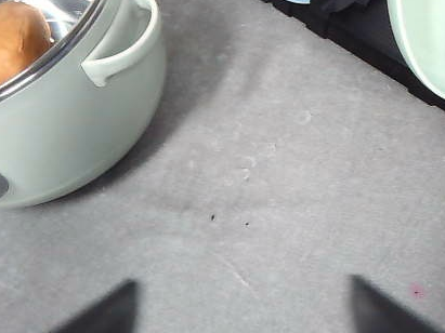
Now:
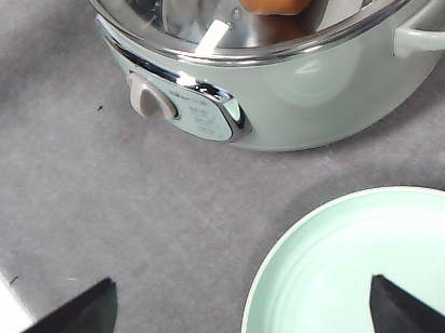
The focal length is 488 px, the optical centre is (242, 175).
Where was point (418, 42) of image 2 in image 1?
[102, 69]
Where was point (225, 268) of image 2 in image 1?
[28, 319]
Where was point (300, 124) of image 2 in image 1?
[47, 163]
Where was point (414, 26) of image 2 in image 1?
[95, 57]
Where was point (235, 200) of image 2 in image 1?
[27, 257]
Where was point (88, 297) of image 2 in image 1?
on the gripper
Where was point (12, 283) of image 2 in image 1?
out of view
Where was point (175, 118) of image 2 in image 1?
out of view
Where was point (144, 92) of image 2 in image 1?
out of view
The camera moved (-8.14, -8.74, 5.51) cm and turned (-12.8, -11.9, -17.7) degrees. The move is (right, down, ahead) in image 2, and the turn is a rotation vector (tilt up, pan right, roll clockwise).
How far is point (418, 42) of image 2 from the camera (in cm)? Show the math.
In image 1: (102, 69)
Lens distortion: small
With the camera's turn undone = (102, 69) rotated by (12.8, 11.9, 17.7) degrees = (256, -71)
Disparity in x = 256 - 418 = -162 px
Pixels from centre = 256 - 242 = 14 px
Depth = (focal length × move right - pixels from centre × move ahead) / disparity = (488 × (-8.14) - 14 × 5.51) / (-162) = (-3972.32 - 77.14) / (-162) = -4049.46 / (-162) = 25.0 cm
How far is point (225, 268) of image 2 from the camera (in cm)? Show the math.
In image 1: (28, 319)
Lens distortion: small
With the camera's turn undone = (28, 319) rotated by (12.8, 11.9, 17.7) degrees = (129, 152)
Disparity in y = 152 - 268 = -116 px
Pixels from centre = 152 - 175 = -23 px
Depth = (focal length × move down - pixels from centre × move ahead) / disparity = (488 × (-8.74) - (-23) × 5.51) / (-116) = (-4265.12 - (-126.73)) / (-116) = -4138.39 / (-116) = 35.7 cm
